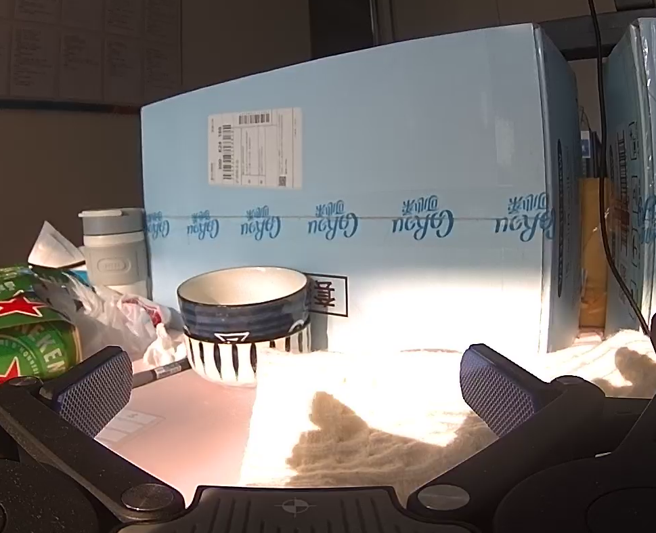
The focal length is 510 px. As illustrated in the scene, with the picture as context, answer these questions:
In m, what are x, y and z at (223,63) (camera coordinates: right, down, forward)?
(-0.561, -1.093, 2.531)

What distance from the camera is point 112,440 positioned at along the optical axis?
0.311 metres

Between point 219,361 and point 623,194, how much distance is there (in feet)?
1.152

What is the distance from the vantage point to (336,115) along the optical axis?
1.357 feet

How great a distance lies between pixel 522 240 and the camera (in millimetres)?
337

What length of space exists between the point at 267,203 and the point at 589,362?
0.328 m

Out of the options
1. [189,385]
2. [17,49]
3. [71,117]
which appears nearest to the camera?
[189,385]

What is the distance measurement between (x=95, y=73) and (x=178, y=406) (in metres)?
1.987

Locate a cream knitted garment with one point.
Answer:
[364, 411]

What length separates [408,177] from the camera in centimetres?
38.5

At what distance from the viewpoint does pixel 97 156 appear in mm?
1949

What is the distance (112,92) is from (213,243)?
5.964ft

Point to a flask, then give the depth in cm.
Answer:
(114, 255), 57.1 cm

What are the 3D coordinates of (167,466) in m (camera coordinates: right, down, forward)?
(-0.096, 0.124, 0.282)

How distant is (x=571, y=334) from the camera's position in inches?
16.70

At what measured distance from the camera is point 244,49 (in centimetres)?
265.5

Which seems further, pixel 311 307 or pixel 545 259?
pixel 311 307

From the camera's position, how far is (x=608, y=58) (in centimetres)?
35.1

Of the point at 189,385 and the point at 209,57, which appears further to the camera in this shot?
the point at 209,57
